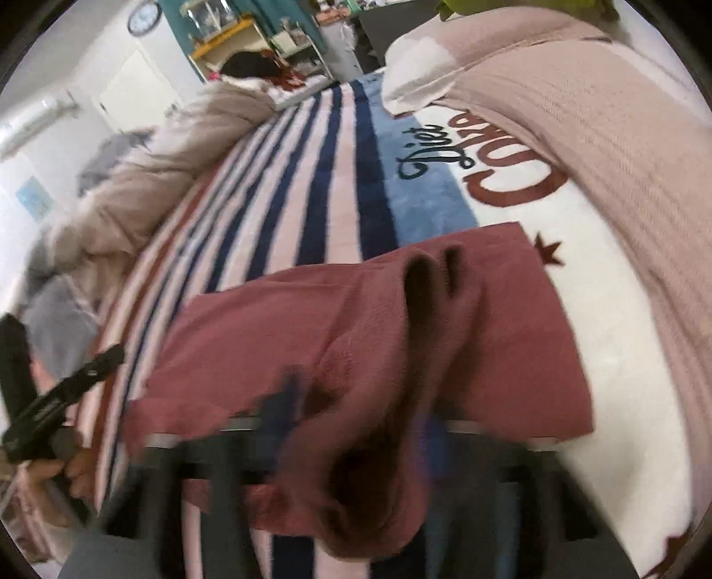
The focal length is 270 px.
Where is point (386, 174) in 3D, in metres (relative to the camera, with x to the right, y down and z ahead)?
(0.040, -0.141, 0.275)

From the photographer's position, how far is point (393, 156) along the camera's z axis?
29.2 centimetres

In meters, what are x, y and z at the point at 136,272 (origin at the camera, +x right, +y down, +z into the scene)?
(-0.466, -0.068, 0.465)

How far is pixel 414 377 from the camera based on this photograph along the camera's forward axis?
116 mm

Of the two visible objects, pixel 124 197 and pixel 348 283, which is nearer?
pixel 348 283

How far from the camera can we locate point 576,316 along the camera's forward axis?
120mm

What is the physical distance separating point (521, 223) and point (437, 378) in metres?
0.14

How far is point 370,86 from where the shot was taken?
0.56 meters

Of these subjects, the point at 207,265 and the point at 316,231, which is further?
the point at 207,265

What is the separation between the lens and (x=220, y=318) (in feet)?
0.67

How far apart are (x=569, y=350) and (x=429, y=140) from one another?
291 mm

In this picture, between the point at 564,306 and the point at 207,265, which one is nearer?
the point at 564,306

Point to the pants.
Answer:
[356,321]

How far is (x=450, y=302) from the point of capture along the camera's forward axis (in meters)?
0.13

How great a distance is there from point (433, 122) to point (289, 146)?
304 mm

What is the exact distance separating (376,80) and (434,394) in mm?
827

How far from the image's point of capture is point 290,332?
0.553 feet

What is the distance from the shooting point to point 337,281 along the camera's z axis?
0.18m
